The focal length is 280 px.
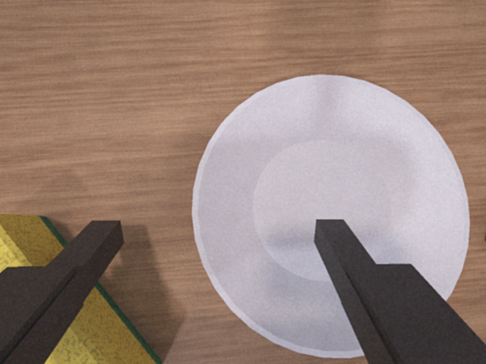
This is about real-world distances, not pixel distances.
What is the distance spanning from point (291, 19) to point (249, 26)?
0.030m

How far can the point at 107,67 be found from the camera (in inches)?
6.96

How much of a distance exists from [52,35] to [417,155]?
0.233 meters

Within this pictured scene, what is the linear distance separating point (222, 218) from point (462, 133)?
16.4cm

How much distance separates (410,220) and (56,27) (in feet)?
0.805

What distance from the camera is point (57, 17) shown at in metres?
0.180

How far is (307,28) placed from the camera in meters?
0.189

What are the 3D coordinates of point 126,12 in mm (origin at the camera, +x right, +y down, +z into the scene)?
(-75, -109, 183)

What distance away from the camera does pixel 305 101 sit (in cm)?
16.4

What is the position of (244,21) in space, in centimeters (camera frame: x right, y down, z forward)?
(0.1, -10.5, 18.7)

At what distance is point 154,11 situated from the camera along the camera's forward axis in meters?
0.184

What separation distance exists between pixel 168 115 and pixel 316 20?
0.385ft

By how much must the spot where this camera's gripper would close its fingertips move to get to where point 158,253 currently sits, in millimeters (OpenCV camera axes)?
(-36, 16, 16)

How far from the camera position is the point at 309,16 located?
19.0cm

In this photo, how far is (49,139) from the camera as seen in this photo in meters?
0.168

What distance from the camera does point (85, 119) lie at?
171 mm

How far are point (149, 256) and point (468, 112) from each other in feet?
0.723

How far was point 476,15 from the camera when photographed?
0.198m

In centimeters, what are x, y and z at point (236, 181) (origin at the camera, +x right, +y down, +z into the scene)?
(-0.3, 0.0, 16.0)
